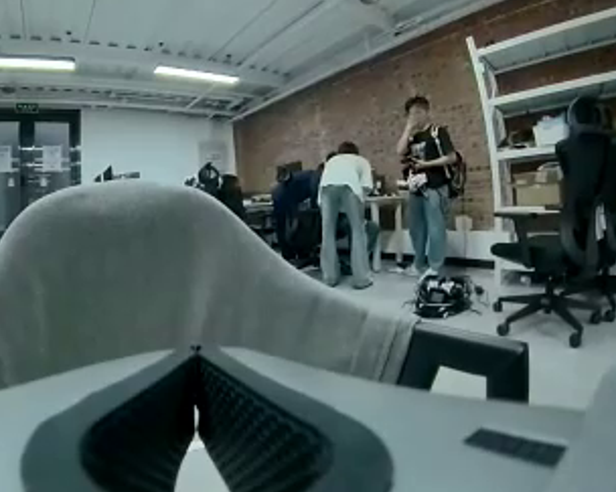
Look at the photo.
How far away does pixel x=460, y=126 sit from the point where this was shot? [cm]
About 310.7 cm.

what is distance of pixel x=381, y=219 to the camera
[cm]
Depth: 390.8 cm.

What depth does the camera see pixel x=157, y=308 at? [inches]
Close to 12.3 in.

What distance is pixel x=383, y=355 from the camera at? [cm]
Close to 33.0 cm.

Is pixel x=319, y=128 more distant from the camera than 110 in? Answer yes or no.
yes

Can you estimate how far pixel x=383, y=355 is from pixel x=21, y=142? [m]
roughly 4.852 m

